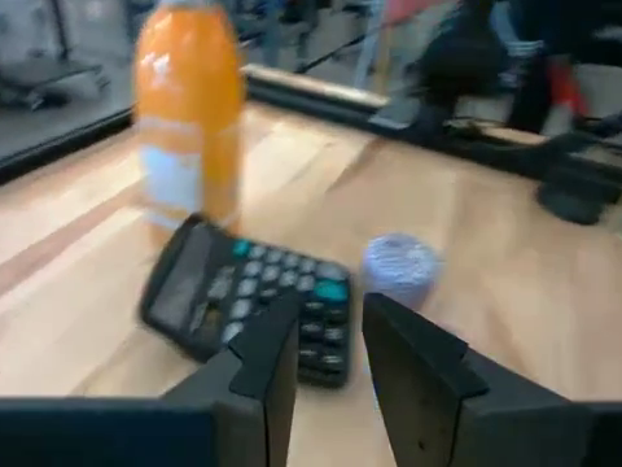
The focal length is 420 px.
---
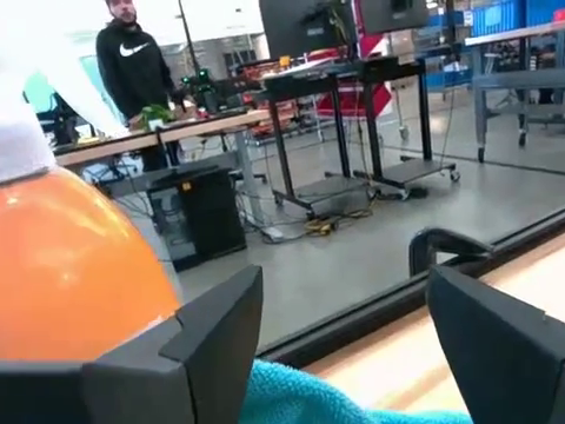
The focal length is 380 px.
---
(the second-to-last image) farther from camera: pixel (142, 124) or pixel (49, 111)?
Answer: Pixel (49, 111).
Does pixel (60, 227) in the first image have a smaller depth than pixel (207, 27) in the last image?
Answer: Yes.
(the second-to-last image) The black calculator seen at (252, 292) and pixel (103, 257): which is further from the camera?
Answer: Pixel (103, 257).
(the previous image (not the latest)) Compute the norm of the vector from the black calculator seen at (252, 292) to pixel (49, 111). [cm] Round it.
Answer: 266 cm.
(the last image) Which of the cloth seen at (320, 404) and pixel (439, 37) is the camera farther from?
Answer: Pixel (439, 37).
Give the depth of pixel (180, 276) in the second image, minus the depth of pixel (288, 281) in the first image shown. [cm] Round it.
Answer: 196 cm.
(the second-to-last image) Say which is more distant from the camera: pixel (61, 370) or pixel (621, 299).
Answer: Pixel (621, 299).
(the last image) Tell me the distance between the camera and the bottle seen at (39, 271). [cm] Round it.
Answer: 13 cm.
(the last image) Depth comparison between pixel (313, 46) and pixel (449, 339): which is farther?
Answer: Pixel (313, 46).
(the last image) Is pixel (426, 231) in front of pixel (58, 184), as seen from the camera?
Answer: No.
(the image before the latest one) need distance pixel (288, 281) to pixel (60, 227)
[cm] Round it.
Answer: 23 cm.
